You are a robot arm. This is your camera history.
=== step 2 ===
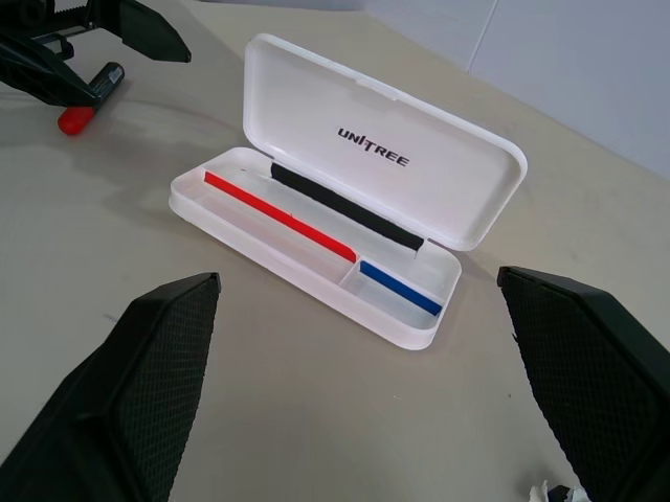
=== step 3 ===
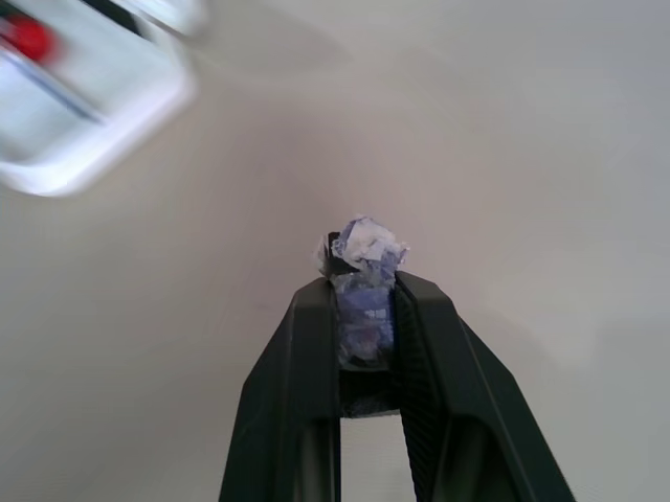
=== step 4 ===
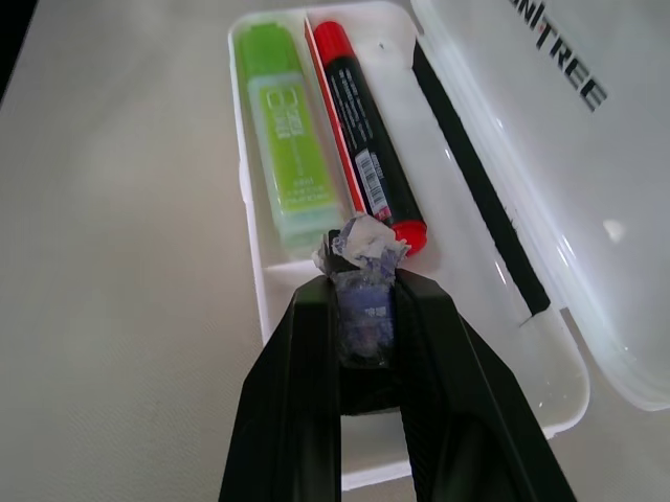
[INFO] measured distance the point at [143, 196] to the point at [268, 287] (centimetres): 7.7
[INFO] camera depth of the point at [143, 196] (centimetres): 17.4
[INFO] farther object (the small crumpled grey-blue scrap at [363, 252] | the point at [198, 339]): point at [198, 339]
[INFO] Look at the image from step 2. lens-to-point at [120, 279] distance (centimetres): 23.7
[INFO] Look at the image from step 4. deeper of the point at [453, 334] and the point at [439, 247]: point at [439, 247]
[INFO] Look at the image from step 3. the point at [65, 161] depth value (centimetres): 15.9
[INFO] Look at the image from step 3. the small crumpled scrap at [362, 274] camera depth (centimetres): 8.5
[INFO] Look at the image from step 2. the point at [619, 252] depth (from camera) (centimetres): 36.7
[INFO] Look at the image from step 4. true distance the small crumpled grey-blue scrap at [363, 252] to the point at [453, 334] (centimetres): 3.0
